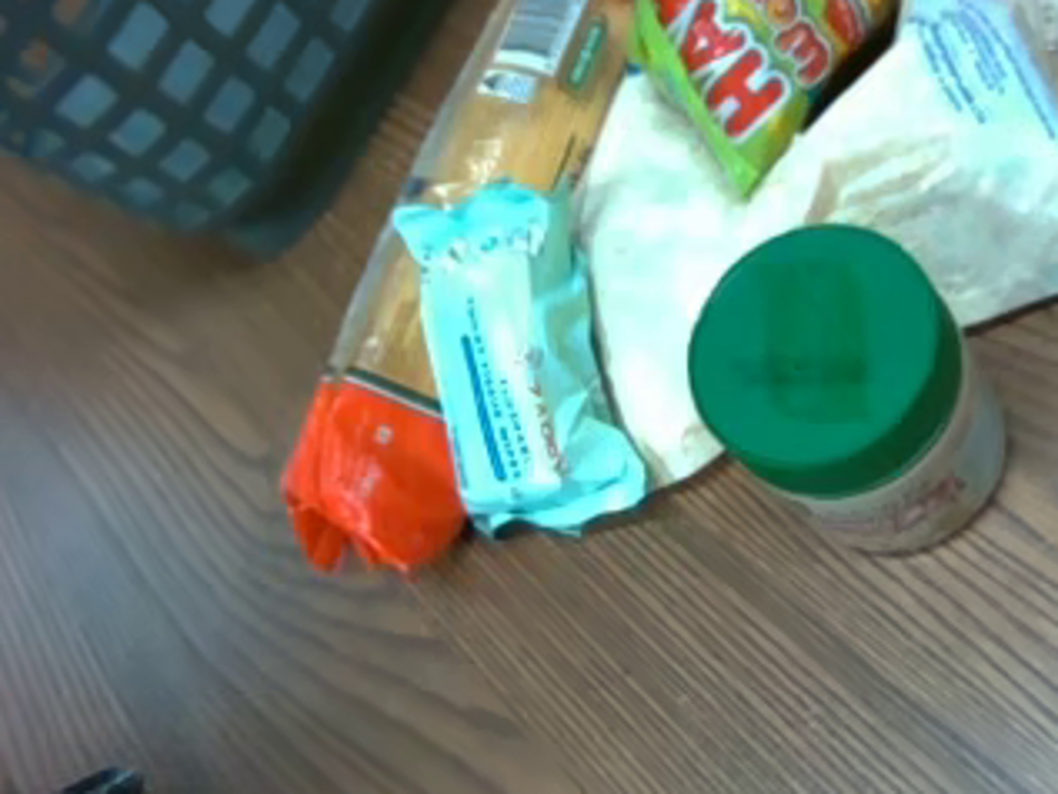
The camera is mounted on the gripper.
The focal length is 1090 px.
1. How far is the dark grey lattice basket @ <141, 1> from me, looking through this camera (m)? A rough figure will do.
approximately 0.39 meters
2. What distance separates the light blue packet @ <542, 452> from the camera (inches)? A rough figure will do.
approximately 14 inches
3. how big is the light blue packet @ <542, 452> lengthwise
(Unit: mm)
approximately 117 millimeters
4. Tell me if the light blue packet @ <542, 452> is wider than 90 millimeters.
nope
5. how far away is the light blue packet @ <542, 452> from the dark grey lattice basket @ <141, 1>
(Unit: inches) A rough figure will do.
approximately 9 inches
